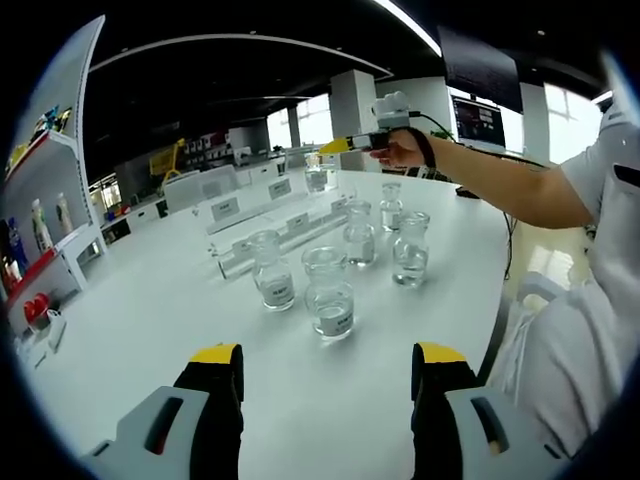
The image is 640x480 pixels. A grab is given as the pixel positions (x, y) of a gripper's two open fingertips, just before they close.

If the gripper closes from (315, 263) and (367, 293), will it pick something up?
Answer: Yes

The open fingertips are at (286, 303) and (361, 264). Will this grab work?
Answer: Yes

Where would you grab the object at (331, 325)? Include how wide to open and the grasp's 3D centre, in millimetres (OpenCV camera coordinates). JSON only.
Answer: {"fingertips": [[294, 288], [360, 279]], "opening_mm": 59, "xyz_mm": [0, 36, 185]}

